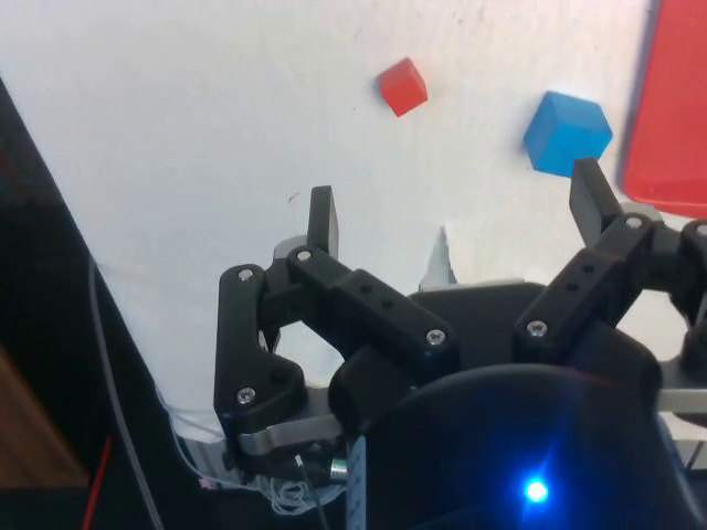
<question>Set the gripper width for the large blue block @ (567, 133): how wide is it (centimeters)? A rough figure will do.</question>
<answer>7 cm, roughly.</answer>
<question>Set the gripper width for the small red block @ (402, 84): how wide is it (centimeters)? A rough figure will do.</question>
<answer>4 cm, roughly.</answer>
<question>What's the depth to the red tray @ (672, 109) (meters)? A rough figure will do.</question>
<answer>The red tray @ (672, 109) sits about 0.58 m away.</answer>
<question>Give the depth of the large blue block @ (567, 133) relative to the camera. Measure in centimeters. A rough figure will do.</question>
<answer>Close to 55 cm.</answer>
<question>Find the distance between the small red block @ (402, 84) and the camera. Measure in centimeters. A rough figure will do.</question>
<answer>Close to 54 cm.</answer>
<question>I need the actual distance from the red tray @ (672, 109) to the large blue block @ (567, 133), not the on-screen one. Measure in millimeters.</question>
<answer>That's roughly 113 mm.</answer>
